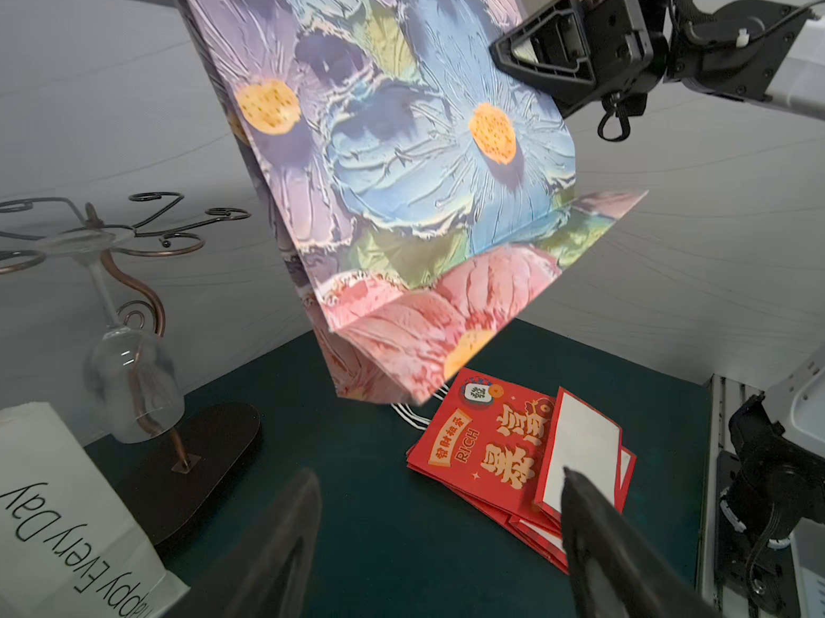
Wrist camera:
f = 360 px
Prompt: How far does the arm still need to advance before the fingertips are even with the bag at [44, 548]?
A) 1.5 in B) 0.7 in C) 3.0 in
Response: C

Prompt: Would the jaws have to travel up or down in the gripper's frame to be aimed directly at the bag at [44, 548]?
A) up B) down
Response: B

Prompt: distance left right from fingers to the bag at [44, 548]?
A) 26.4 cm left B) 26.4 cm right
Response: A

